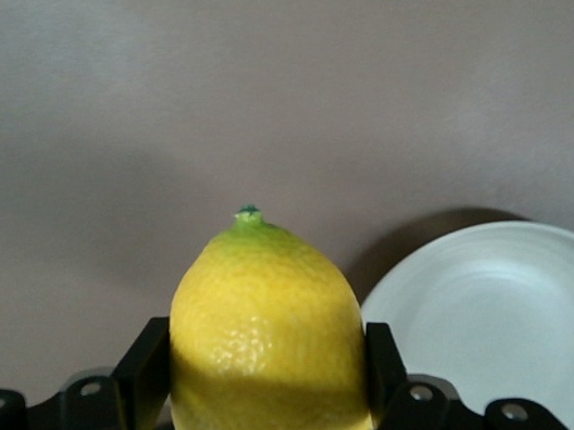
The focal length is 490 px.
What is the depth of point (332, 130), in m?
0.294
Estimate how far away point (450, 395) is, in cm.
11.3
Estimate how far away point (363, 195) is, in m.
0.300
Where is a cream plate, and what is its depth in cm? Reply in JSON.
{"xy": [504, 308], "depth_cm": 30.6}
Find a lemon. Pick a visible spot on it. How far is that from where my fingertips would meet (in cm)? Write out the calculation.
Where the fingertips would meet: pixel (269, 356), depth ~ 16.4 cm
Lemon: pixel (268, 355), depth ~ 12.7 cm
Forward = object depth - fingertip depth = 12.7 - 16.4 = -3.7 cm
Right of the fingertips ~ 0.2 cm
Down from the fingertips ~ -1.4 cm
Straight-line distance = sqrt(forward**2 + right**2 + down**2) = sqrt((-3.7)**2 + 0.2**2 + (-1.4)**2) = 4.0 cm
